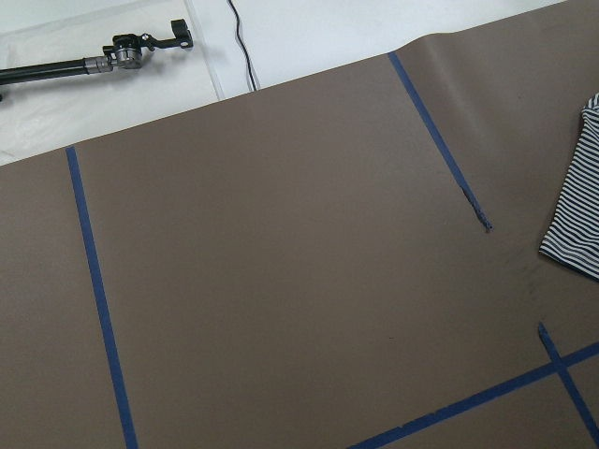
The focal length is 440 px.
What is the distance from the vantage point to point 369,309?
43.9cm

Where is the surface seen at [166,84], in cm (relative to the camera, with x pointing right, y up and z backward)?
(-20.0, 21.3, -64.9)

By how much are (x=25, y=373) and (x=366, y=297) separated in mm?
338

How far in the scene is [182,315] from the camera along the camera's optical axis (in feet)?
1.43

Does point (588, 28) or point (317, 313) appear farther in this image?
point (588, 28)

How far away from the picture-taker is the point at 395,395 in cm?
41.1

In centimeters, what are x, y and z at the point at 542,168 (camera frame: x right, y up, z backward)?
(27.6, 6.6, -49.5)

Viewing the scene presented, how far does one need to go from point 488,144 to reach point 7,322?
0.55 m

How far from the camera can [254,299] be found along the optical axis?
0.44 meters

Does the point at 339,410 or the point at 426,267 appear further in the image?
the point at 426,267

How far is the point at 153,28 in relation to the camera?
0.69 metres

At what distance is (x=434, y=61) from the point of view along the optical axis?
0.54 metres

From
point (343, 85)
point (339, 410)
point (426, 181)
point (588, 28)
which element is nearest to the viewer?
point (339, 410)

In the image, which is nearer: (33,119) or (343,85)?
(343,85)

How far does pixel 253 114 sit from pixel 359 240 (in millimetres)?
197

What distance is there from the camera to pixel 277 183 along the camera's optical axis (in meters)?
0.48

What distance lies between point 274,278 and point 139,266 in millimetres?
140

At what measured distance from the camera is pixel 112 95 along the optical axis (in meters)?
0.64

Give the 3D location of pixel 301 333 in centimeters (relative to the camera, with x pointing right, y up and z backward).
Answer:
(0.2, -10.5, -43.0)

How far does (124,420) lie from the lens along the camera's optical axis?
0.40 meters

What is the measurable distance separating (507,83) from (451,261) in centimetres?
24.6

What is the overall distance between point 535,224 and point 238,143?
34.1 centimetres

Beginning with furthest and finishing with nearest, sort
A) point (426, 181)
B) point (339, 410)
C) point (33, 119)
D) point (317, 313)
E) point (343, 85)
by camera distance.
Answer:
point (33, 119) > point (343, 85) > point (426, 181) > point (317, 313) > point (339, 410)
